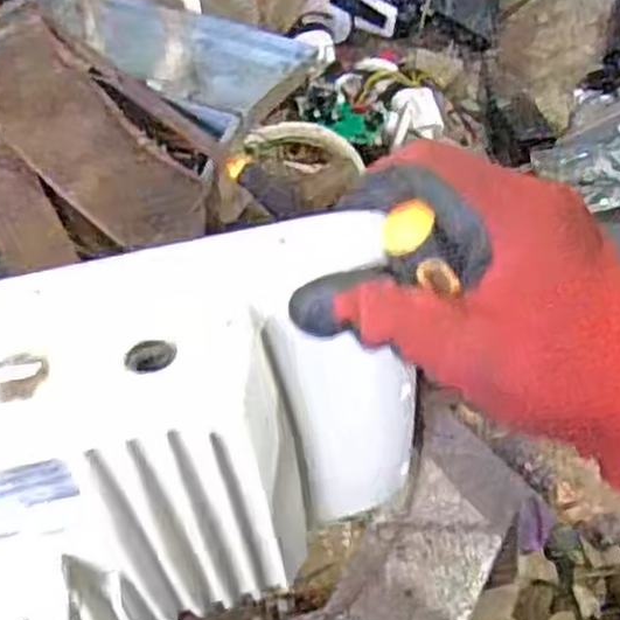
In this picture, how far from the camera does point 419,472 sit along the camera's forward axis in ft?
1.702

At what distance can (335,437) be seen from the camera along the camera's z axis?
1.503 feet

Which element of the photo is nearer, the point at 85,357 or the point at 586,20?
the point at 85,357

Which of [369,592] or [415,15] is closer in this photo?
[369,592]

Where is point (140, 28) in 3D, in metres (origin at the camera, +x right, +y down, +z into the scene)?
(-0.114, -0.191, 0.610)

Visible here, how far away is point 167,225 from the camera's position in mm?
525

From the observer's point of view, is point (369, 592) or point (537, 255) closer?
point (537, 255)

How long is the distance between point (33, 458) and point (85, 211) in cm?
23.8

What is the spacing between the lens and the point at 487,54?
3.846 ft

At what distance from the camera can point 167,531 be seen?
35.6 centimetres

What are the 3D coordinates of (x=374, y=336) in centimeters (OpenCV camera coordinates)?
(2.3, 1.0, 31.5)

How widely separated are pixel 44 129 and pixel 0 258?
3.50 inches

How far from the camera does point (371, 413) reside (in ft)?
1.505

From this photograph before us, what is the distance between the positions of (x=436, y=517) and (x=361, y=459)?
0.075 meters

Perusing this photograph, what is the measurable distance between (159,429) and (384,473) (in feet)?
0.572

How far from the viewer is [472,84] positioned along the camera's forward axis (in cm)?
114.2

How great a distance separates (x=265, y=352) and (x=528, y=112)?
2.758ft

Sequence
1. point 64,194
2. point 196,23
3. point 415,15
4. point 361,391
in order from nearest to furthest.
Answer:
1. point 361,391
2. point 64,194
3. point 196,23
4. point 415,15

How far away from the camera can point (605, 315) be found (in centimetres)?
29.5

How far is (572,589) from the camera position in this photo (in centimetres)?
82.1

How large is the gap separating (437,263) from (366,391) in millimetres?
157

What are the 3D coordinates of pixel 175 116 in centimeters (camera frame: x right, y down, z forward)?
(-8.4, -12.3, 57.0)

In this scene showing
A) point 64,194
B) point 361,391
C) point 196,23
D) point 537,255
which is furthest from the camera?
point 196,23
